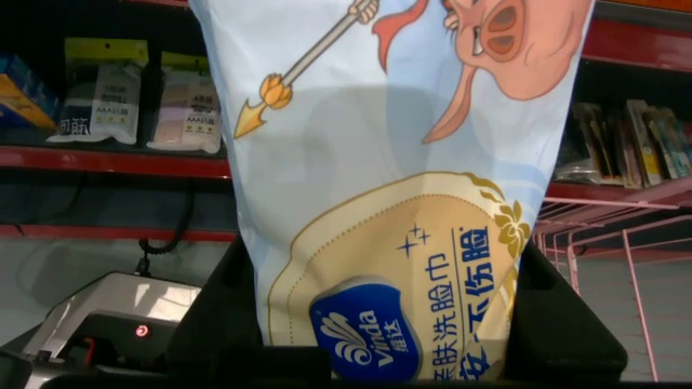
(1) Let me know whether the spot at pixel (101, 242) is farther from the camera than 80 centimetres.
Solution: yes
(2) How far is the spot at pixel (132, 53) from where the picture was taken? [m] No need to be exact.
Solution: 0.70 metres
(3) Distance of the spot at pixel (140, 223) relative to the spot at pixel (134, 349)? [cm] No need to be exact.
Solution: 35 centimetres
